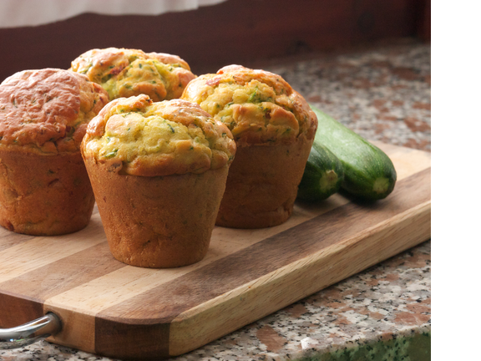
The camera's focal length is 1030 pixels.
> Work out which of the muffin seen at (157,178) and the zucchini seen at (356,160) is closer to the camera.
the muffin
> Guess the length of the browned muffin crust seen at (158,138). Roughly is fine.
7 cm
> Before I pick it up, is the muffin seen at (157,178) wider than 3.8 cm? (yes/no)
yes
